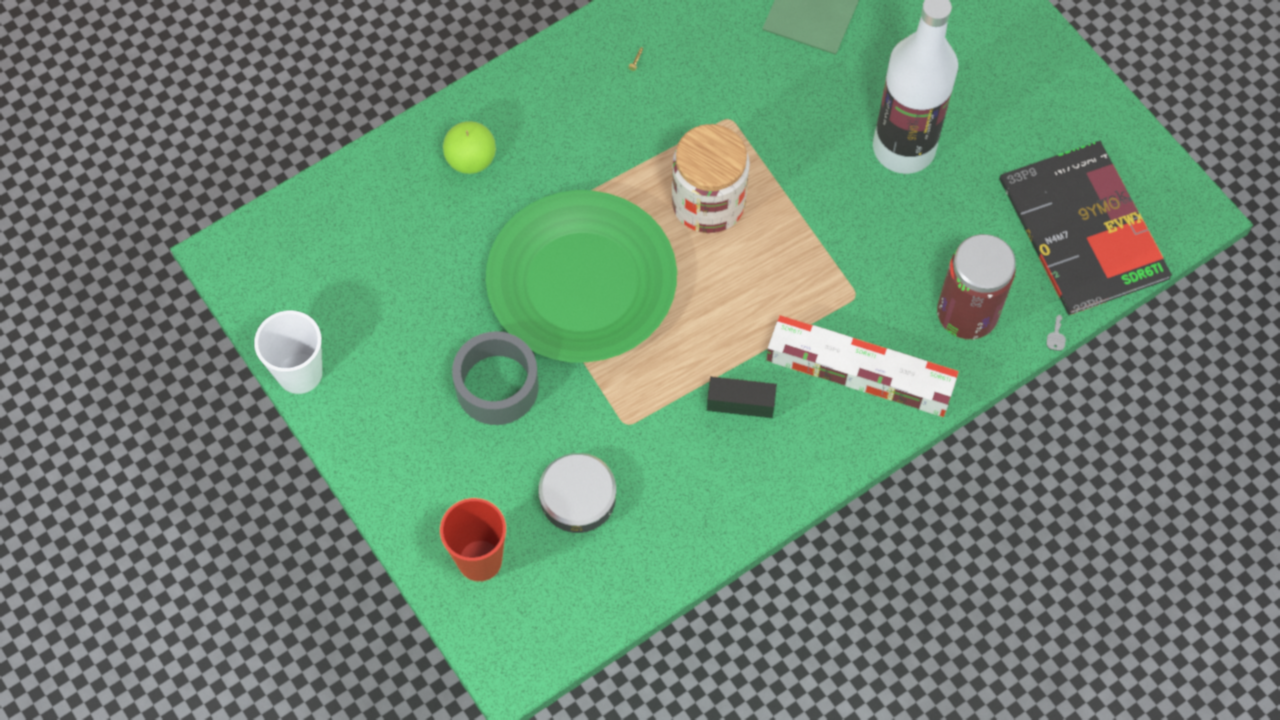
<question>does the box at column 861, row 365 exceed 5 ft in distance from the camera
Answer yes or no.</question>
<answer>yes</answer>
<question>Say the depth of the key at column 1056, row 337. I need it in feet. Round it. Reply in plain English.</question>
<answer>Roughly 8 ft.</answer>
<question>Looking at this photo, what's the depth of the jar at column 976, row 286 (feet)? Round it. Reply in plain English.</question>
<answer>Looks like 8 ft.</answer>
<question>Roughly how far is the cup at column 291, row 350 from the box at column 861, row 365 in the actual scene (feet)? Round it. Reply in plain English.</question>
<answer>Somewhere around 2 ft.</answer>
